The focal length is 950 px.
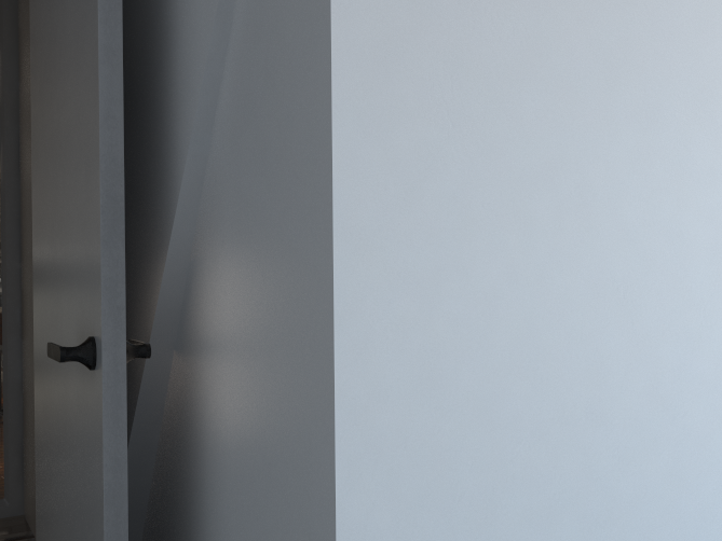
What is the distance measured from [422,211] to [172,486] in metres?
1.00

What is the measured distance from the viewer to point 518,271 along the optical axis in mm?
1318

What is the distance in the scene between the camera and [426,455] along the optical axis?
1248mm

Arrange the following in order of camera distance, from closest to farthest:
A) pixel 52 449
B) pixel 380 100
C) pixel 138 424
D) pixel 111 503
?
pixel 380 100 < pixel 111 503 < pixel 138 424 < pixel 52 449

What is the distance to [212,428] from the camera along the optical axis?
66.8 inches

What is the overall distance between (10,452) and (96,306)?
10.5 ft

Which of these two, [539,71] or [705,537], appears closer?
[539,71]

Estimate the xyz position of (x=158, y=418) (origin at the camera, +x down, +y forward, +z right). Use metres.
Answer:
(0.31, 2.03, -0.42)

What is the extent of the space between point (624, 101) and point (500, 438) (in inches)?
21.2

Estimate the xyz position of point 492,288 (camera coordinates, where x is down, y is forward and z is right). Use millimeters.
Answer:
(25, 1298, 182)

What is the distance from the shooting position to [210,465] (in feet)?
5.59

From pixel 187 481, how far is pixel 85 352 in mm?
336

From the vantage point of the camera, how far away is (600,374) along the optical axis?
54.3 inches

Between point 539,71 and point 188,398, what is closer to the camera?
point 539,71

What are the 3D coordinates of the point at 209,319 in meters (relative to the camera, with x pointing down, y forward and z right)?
(0.09, 1.70, -0.26)

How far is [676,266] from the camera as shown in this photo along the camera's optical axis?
1449mm

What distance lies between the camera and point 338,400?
3.92 ft

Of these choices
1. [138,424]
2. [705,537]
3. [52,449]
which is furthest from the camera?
[52,449]

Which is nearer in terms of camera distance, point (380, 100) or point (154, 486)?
point (380, 100)

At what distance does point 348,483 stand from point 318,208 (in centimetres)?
35

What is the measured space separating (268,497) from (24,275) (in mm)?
3349

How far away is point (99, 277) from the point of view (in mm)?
1669

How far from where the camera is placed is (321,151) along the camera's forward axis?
1229mm
